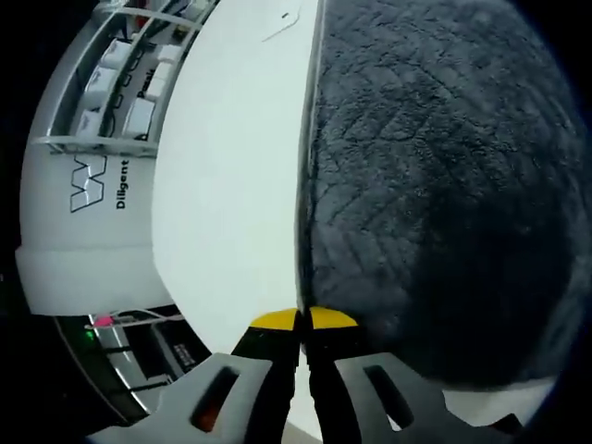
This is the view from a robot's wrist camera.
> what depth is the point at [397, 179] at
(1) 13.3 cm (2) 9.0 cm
2
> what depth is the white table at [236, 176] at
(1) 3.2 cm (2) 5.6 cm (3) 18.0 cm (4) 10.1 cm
3
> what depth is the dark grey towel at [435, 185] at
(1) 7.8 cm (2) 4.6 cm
1
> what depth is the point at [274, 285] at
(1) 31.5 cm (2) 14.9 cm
2
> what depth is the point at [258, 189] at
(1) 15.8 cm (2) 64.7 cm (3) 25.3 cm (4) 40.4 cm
1
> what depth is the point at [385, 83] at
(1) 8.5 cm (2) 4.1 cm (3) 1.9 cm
1
